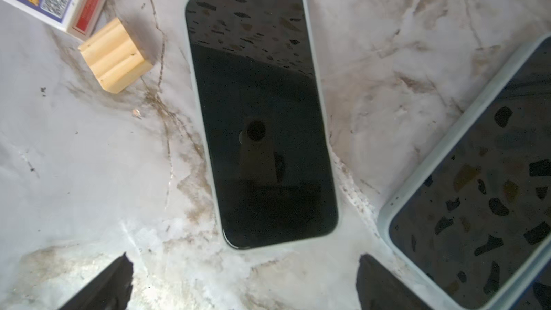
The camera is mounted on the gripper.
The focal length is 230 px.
gripper nearer the small wooden block vs the black phone at (255, 81):
The black phone
